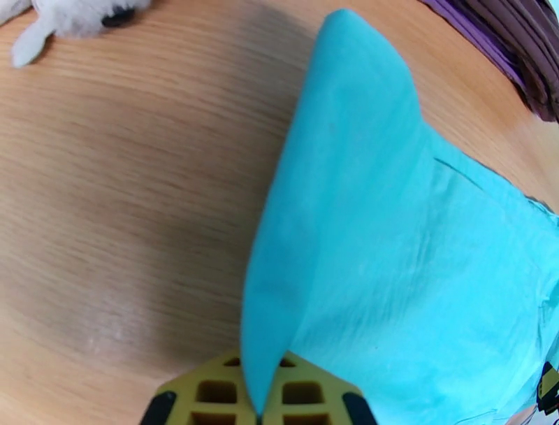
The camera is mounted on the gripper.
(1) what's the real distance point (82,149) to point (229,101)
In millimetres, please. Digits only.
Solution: 66
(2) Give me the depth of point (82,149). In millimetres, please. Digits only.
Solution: 102
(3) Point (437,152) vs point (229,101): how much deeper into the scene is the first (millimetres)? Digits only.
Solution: 23
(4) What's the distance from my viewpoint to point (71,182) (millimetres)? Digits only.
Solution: 102
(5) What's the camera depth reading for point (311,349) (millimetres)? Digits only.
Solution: 119
